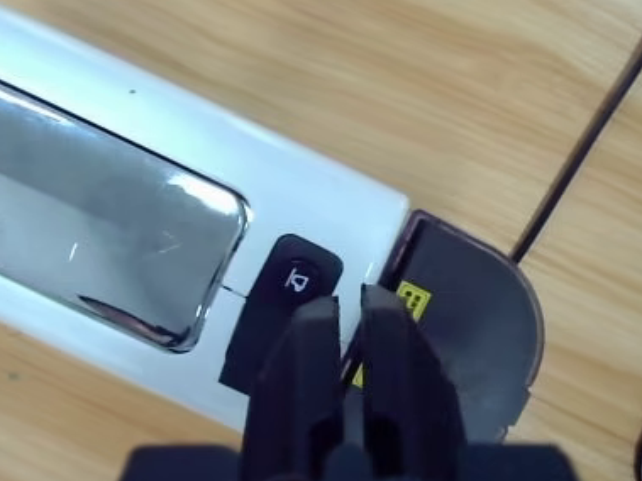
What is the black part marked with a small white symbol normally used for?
Pressing to operate the device
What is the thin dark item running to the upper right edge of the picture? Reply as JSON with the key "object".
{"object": "thin dark cord or rod"}
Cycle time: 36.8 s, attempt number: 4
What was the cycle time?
36.8 s
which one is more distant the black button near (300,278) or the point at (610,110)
The point at (610,110)
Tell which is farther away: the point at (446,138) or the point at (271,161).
The point at (446,138)
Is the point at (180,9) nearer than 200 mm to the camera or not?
No
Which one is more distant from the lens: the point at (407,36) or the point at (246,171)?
The point at (407,36)
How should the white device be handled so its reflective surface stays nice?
Gently, without scratching or smudging it
